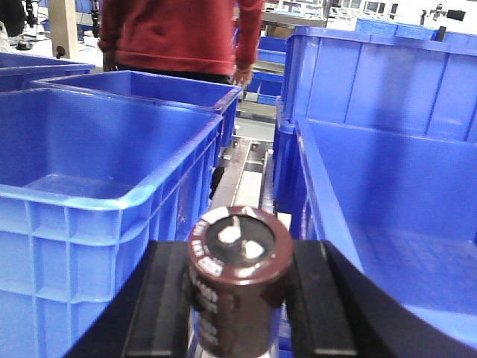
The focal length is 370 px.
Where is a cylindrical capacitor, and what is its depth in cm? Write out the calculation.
Location: (241, 246)
Endpoints: (191, 282), (285, 282)
Apparent span = 285 - 191 = 94 px
Actual span ~ 2.3 cm
Distance = focal length * actual span / apparent span = 370 * 2.3 / 94 = 9.1 cm
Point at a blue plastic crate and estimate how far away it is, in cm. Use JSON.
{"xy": [105, 174], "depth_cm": 67.4}
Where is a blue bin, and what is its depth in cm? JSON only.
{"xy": [390, 197], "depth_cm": 60.8}
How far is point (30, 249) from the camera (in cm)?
25.3
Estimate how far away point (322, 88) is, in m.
0.60
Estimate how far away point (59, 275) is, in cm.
26.3
